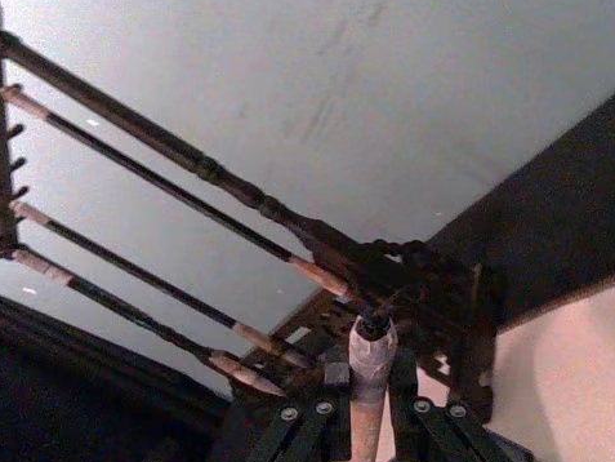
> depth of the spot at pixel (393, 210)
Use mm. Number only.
505
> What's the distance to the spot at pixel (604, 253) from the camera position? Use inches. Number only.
10
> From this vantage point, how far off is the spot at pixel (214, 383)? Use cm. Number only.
112
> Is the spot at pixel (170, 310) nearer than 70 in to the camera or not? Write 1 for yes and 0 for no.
1
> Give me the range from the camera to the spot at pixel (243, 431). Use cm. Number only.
84
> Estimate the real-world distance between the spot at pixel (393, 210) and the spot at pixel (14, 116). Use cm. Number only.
45
